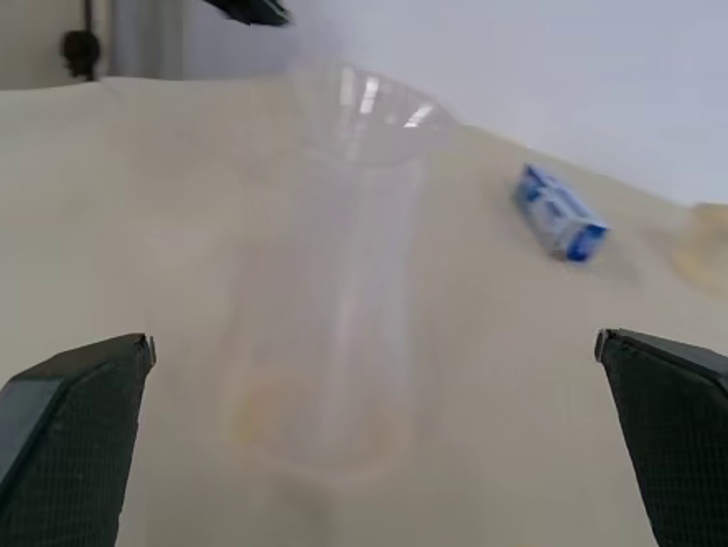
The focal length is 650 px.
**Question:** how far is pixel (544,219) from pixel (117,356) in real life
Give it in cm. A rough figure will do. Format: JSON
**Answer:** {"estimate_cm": 52}

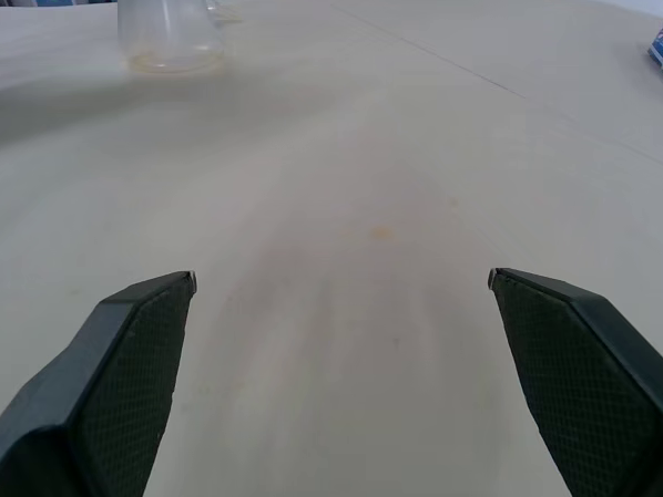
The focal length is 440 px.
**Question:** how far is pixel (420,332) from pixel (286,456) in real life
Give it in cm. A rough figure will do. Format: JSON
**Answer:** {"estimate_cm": 7}

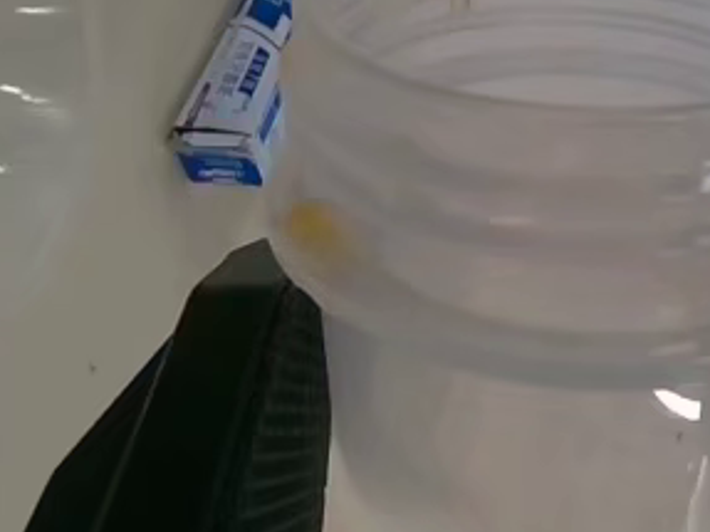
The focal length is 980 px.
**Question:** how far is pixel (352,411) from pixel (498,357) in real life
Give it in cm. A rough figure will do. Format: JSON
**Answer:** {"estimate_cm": 2}

